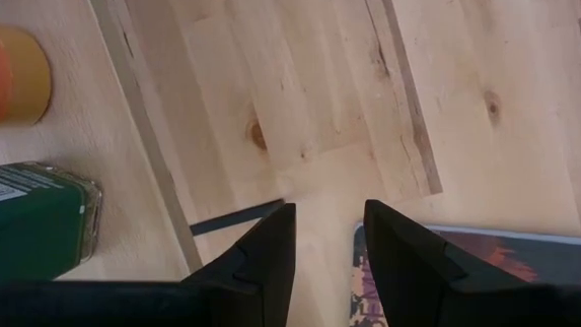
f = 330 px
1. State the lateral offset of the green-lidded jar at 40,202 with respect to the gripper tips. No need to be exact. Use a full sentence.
The horizontal offset in the image from the tool tip to the green-lidded jar at 40,202 is 0.11 metres left.
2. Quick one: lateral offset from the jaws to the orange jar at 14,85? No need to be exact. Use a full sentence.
The arm's lateral step to align the jaws with the orange jar at 14,85 is 0.13 metres left.
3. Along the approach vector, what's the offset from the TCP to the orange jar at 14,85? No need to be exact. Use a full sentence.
The forward distance from the fingertips along the tool axis to the orange jar at 14,85 is 0.04 metres.
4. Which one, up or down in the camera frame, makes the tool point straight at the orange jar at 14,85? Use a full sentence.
To line up on the orange jar at 14,85, the camera view shows the gripper should go up.
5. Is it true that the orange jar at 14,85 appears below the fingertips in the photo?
No.
